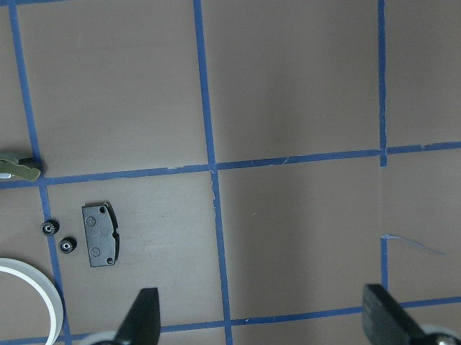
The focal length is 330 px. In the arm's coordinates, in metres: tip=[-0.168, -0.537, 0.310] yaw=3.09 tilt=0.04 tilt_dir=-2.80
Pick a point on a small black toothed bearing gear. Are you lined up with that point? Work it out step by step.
Small black toothed bearing gear: pixel (50, 226)
Where the gripper would land: (234, 192)
Offset right in the picture ≈ -0.257 m
Offset up in the picture ≈ -0.041 m
Picture right, in the arm's axes = (cos(yaw), sin(yaw)) = (cos(3.09), sin(3.09)) = (-0.999, 0.052)
Picture up, in the arm's axes = (-sin(yaw), cos(yaw)) = (-0.052, -0.999)
Move = offset right · picture right + offset up · picture up = -0.257 · (-0.999, 0.052) + (-0.041) · (-0.052, -0.999) = (0.259, 0.028) m
Target = tip + move = (-0.168, -0.537) + (0.259, 0.028) = (0.091, -0.509) m
Distance to move = √(0.259² + 0.028²) = 0.261 m
Lined up (within 0.02 m)? 0.261 ≥ 0.02, so no
